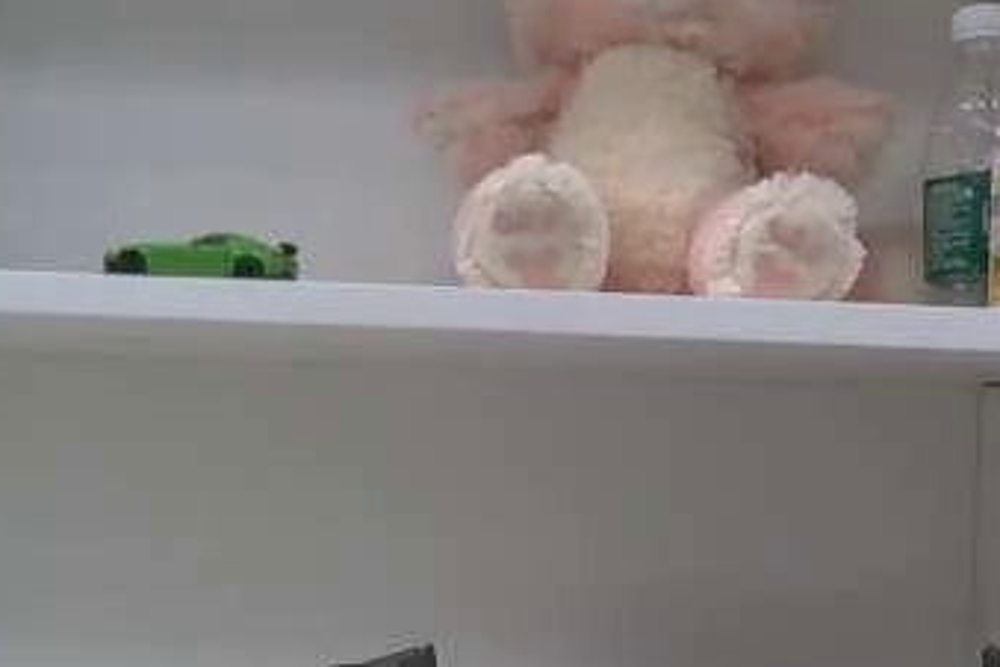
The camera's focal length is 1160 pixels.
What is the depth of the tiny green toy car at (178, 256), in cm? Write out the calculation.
Actual span ≈ 8.3 cm
Endpoints: (104, 256), (299, 256)
Apparent span = 299 - 104 = 195 px
Depth = focal length * actual span / apparent span = 1160 * 8.3 / 195 = 49.4 cm
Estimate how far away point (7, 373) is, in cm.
71.8
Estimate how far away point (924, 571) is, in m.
0.716
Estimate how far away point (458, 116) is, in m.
0.595
